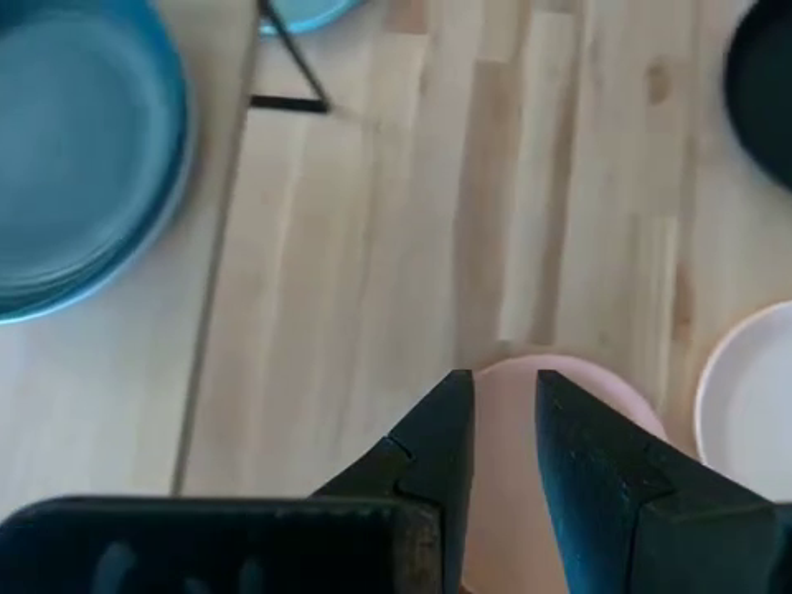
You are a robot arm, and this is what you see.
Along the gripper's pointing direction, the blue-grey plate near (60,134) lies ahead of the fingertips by 0.189 m.
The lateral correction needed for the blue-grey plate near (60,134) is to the left.
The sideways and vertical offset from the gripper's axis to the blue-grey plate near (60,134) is 0.219 m to the left and 0.043 m up.
